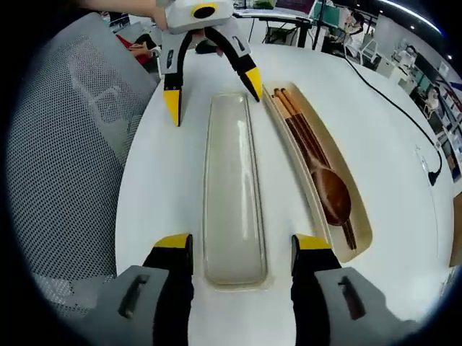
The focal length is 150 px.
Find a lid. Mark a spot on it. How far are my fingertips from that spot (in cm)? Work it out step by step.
Where the fingertips would meet: at (251, 230), depth ~ 12.8 cm
Lid: at (232, 180), depth ~ 14.8 cm
Forward = object depth - fingertip depth = 14.8 - 12.8 = 2.0 cm
Right of the fingertips ~ -1.7 cm
Down from the fingertips ~ -4.4 cm
Total distance = sqrt(forward**2 + right**2 + down**2) = sqrt(2.0**2 + (-1.7)**2 + (-4.4)**2) = 5.1 cm
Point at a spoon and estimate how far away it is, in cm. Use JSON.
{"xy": [332, 194], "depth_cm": 11.8}
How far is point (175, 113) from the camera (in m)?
0.172
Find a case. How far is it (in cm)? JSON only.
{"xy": [289, 137], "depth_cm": 15.1}
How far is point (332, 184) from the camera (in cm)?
12.3
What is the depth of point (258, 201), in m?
0.138
